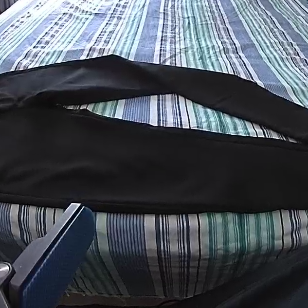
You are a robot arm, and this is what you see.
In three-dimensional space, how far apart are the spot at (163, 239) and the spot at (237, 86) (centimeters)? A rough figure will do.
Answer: 41 cm
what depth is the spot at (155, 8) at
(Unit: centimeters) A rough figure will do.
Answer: 111 cm
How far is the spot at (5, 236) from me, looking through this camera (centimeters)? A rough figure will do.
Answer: 41 cm
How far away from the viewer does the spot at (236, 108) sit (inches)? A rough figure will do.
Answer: 23 in
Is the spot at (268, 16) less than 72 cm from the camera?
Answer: no
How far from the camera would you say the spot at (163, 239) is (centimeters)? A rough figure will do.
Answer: 40 cm
